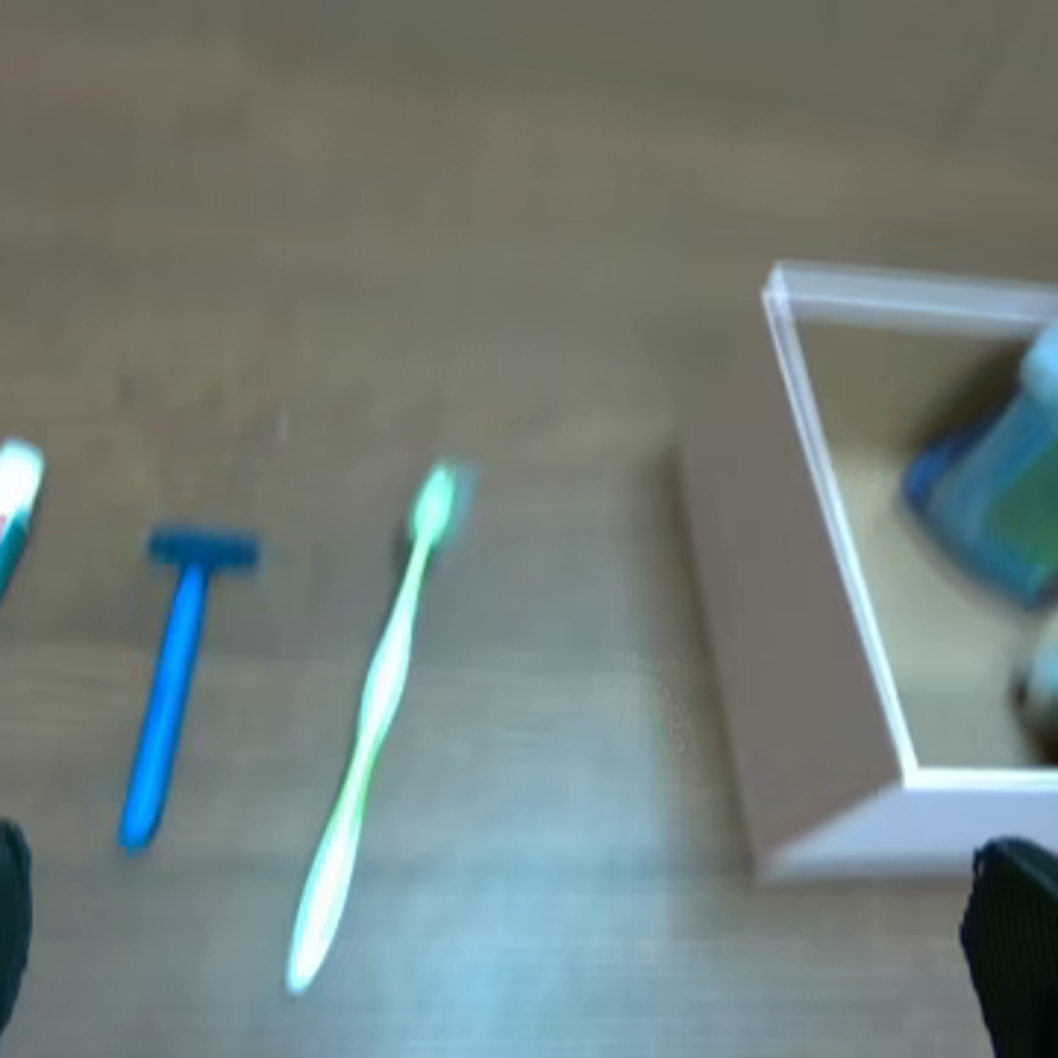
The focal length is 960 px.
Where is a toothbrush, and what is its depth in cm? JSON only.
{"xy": [439, 501], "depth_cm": 36.7}
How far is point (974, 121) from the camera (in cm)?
58.4
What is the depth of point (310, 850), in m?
0.31
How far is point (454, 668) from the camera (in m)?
0.35
